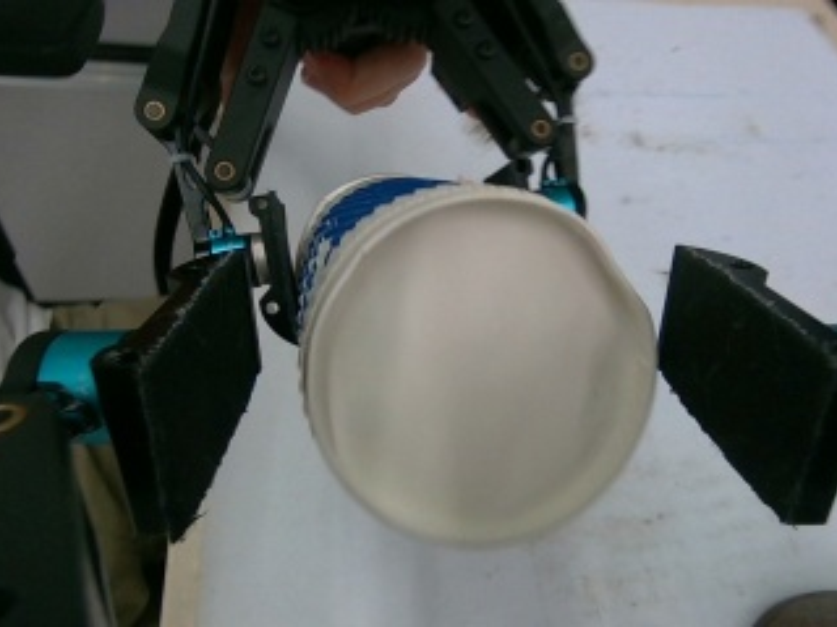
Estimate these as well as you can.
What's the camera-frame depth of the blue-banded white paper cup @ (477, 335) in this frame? Maybe 97mm.
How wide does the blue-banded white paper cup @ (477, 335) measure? I'd say 62mm.
